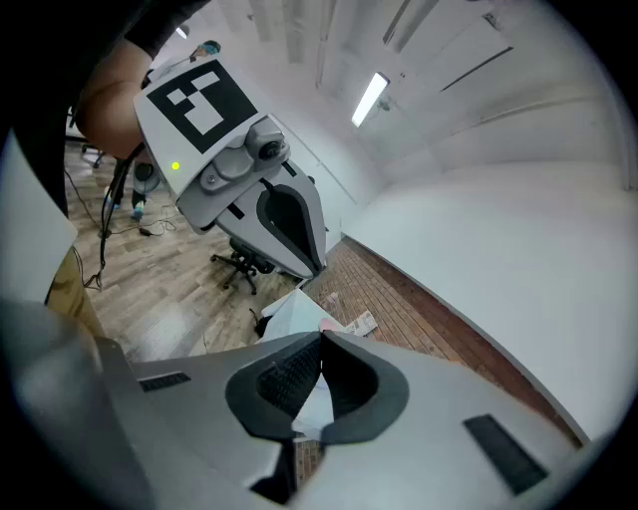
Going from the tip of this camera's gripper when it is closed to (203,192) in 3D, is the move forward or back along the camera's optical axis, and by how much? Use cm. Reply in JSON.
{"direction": "back", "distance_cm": 2.3}

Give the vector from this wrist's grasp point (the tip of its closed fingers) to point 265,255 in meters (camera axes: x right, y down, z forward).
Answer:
(-0.037, -0.053, 0.011)

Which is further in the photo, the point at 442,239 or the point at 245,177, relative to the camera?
the point at 442,239

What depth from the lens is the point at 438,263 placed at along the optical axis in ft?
3.097

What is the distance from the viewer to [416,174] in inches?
102.16

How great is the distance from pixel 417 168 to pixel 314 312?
321.0cm

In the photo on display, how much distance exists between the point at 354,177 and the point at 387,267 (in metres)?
2.930

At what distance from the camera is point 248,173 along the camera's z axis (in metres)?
0.095

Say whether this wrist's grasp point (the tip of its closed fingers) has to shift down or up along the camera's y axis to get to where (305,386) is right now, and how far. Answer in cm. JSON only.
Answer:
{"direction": "down", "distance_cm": 4.0}

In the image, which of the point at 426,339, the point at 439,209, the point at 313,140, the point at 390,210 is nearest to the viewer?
the point at 426,339

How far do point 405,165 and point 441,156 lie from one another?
39.05 inches

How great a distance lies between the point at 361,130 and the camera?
111.34 inches

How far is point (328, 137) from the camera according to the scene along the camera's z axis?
325.0cm

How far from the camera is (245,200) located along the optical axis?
0.338 ft

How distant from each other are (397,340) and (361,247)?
1809mm

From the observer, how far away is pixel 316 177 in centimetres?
354.7

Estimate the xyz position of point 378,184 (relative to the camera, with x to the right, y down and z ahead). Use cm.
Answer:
(155.2, -190.7, 368.5)

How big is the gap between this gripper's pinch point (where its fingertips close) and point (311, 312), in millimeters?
1006

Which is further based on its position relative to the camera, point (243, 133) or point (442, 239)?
point (442, 239)

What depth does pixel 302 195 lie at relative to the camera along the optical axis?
0.133m

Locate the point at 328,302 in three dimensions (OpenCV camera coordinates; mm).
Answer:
(92, 538, 1687)

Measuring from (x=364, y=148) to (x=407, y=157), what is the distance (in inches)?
53.80

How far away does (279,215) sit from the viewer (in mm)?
139

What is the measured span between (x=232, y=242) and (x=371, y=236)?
1.864m

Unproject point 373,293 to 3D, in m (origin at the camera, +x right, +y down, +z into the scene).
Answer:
(0.548, 0.393, 1.493)

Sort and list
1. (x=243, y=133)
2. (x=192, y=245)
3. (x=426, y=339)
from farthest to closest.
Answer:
(x=192, y=245), (x=426, y=339), (x=243, y=133)

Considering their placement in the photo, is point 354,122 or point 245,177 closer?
point 245,177
